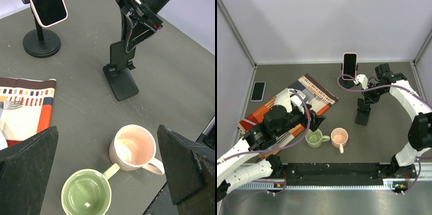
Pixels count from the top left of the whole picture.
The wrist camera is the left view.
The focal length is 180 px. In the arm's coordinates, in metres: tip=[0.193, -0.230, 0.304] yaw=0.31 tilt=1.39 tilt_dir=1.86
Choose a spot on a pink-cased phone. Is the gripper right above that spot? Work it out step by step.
Pink-cased phone: at (49, 11)
Spot straight below the gripper: (91, 171)
Offset right in the image ≈ -0.117 m
Offset up in the image ≈ 0.325 m
Image right, in the arm's axes = (cos(yaw), sin(yaw)) = (cos(0.31), sin(0.31)) = (0.952, 0.305)
Image up, in the arm's axes = (-sin(yaw), cos(yaw)) = (-0.305, 0.952)
Move = offset right × image right + offset up × image up = -0.117 × (0.952, 0.305) + 0.325 × (-0.305, 0.952) = (-0.211, 0.274) m
Goal = tip + move = (0.193, -0.230) + (-0.211, 0.274) = (-0.018, 0.044) m
Distance to move = √((-0.211)² + 0.274²) = 0.346 m
Lined up (within 0.02 m)? 0.346 ≥ 0.02, so no
